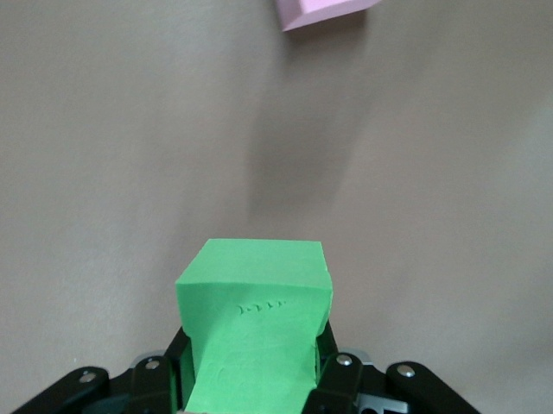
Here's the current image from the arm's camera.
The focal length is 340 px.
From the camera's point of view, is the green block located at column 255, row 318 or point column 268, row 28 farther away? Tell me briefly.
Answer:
The more distant is point column 268, row 28.
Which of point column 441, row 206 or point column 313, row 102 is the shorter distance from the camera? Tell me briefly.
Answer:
Point column 313, row 102, I think.
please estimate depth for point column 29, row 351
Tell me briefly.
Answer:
10.7 inches.
